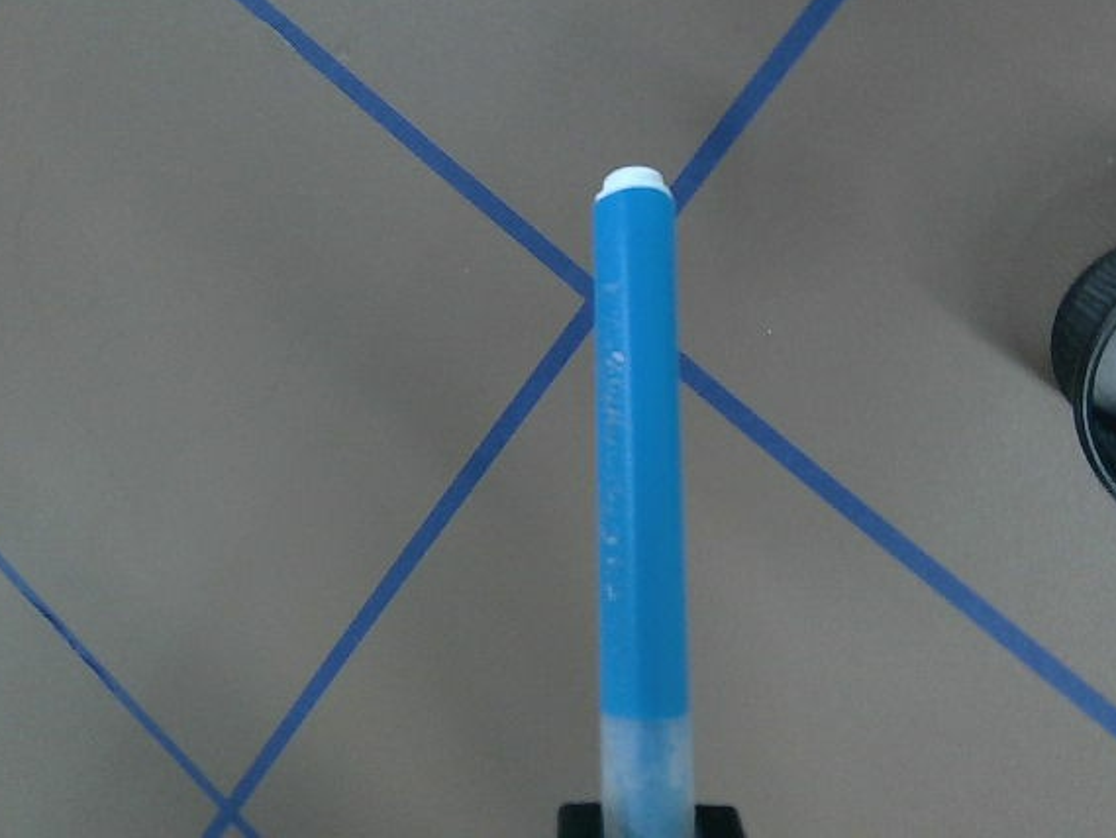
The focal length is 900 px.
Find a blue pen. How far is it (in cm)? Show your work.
Position in the image: (644, 689)
Endpoints: (599, 503), (681, 501)
Size in pixels = √((681 - 599)² + (503 - 501)²) = 82 px
Physical size ≈ 1.4 cm
Distance = focal length · physical size / size in pixels = 900 · 1.4 / 82 = 15.4 cm
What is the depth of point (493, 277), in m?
0.42
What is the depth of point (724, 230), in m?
0.37
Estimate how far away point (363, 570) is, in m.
0.48
